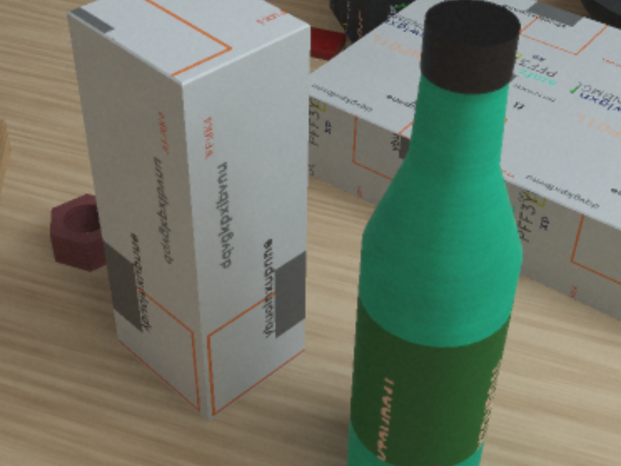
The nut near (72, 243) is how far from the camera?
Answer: 55.2 centimetres
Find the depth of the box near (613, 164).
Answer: 54.7 centimetres
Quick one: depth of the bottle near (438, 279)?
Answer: 34.9 centimetres
